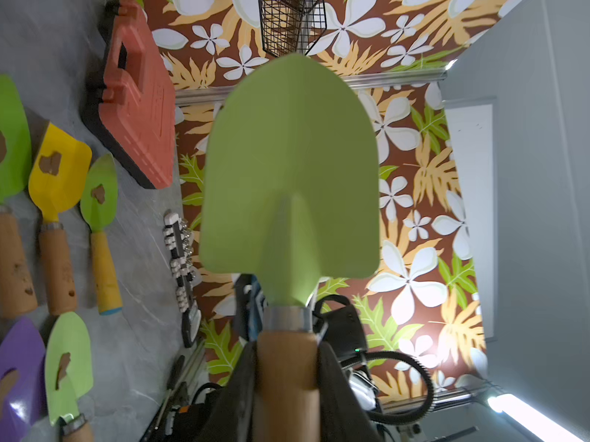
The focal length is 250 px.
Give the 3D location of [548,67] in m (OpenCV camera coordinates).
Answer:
(1.527, -0.872, 1.551)

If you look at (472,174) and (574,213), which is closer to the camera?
(472,174)

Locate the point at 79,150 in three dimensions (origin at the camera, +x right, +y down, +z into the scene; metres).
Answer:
(-0.265, -0.081, 0.292)

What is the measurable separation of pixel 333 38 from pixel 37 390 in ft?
2.702

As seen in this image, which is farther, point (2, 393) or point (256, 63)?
point (256, 63)

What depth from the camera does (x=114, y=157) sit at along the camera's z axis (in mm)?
396

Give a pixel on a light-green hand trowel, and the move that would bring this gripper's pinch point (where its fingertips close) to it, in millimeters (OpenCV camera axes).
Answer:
(289,184), offset (1, -64, 5)

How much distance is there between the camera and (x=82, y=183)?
292mm

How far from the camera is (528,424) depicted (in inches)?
26.93

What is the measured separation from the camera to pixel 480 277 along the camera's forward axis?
1099 millimetres

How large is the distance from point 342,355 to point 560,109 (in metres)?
2.088

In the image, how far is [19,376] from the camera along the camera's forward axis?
20.8 cm

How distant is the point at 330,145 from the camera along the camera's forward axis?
10.4 centimetres

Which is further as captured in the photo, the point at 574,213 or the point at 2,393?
the point at 574,213

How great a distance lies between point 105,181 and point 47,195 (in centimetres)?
9.6

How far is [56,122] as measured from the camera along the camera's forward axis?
0.285m

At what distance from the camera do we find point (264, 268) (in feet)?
0.311

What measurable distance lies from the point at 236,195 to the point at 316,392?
0.070 m
